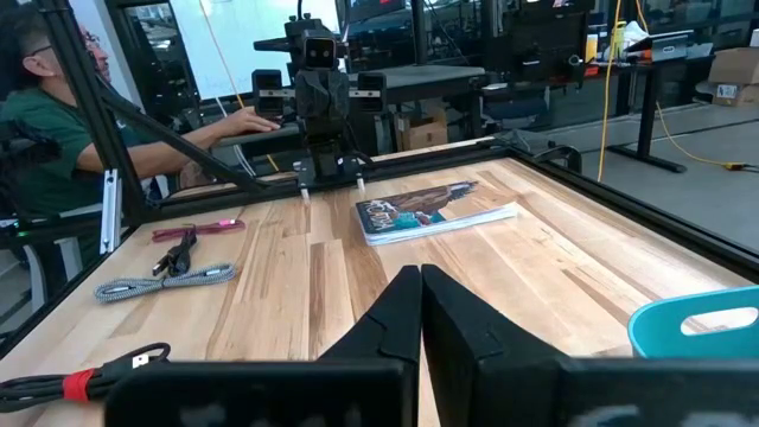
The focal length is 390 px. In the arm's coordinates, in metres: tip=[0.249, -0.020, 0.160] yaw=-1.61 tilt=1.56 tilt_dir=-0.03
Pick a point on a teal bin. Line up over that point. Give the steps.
Teal bin: at (659, 339)
Where the gripper would land: below the picture
Offset right in the picture ≈ 0.147 m
Offset up in the picture ≈ 0.102 m
Picture right, in the arm's axes = (cos(yaw), sin(yaw)) = (cos(-1.61), sin(-1.61)) = (-0.039, -0.999)
Picture up, in the arm's axes = (-sin(yaw), cos(yaw)) = (0.999, -0.039)
Move = offset right * picture right + offset up * picture up = 0.147 * (-0.039, -0.999) + 0.102 * (0.999, -0.039) = (0.096, -0.151) m
Goal = tip + move = (0.249, -0.020) + (0.096, -0.151) = (0.345, -0.171) m
Length of the move = sqrt(0.096^2 + (-0.151)^2) = 0.179 m
Lined up before moving (within 0.02 m)? 0.179 >= 0.02, so no
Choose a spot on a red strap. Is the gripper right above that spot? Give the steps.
Red strap: at (75, 381)
Where the gripper would land: below the picture
Offset right in the picture ≈ -0.281 m
Offset up in the picture ≈ 0.139 m
Picture right, in the arm's axes = (cos(yaw), sin(yaw)) = (cos(-1.61), sin(-1.61)) = (-0.039, -0.999)
Picture up, in the arm's axes = (-sin(yaw), cos(yaw)) = (0.999, -0.039)
Move = offset right * picture right + offset up * picture up = -0.281 * (-0.039, -0.999) + 0.139 * (0.999, -0.039) = (0.150, 0.275) m
Goal = tip + move = (0.249, -0.020) + (0.150, 0.275) = (0.399, 0.255) m
Length of the move = sqrt(0.150^2 + 0.275^2) = 0.313 m
Lined up (within 0.02 m)? 0.313 >= 0.02, so no
